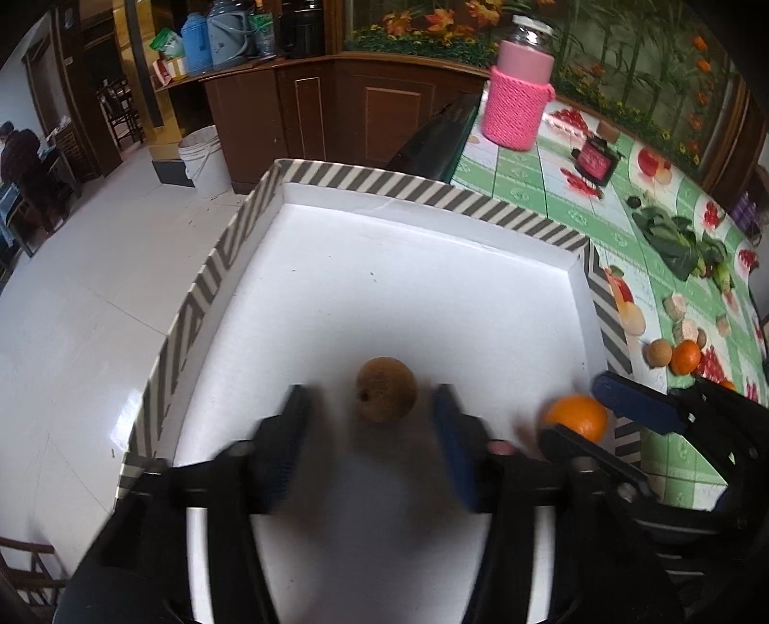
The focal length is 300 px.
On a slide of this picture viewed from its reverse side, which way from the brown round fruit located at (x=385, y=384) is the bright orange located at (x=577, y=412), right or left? left
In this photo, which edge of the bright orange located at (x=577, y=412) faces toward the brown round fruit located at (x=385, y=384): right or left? left
